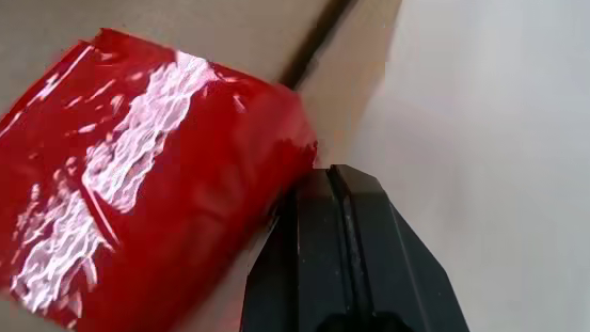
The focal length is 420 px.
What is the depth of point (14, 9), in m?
0.084
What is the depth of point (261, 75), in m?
0.078
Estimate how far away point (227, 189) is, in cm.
6.5
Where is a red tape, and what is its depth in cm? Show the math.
Position in the image: (136, 211)
Endpoints: (23, 305), (219, 65)
Size in the image = √((219 − 23)² + (305 − 65)²) = 310 px
Actual size ≈ 4.5 cm
Depth = focal length × actual size ÷ size in the image = 420 × 4.5 ÷ 310 = 6.1 cm
